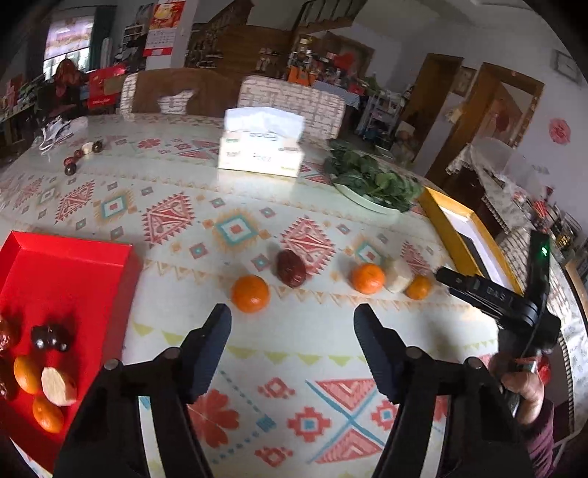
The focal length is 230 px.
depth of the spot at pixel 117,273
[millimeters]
175mm
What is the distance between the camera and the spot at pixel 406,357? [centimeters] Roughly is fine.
7cm
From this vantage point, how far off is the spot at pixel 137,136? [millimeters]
371mm
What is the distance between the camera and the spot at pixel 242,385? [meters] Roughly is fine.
0.15m
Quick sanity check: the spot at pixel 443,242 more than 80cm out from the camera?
No
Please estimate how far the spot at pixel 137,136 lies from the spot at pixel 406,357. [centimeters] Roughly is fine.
57cm
